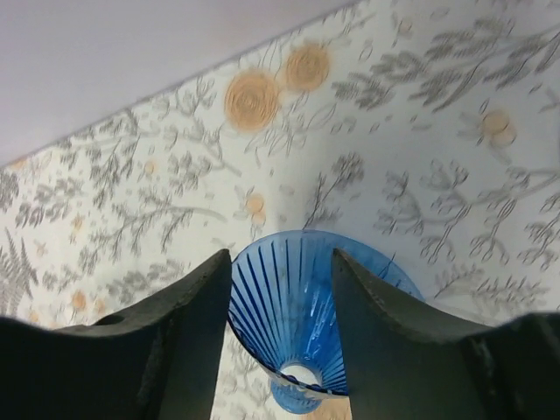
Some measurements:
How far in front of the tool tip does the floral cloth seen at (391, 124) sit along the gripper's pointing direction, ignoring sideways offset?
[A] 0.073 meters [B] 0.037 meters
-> A
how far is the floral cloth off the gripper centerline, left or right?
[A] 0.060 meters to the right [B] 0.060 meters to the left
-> A
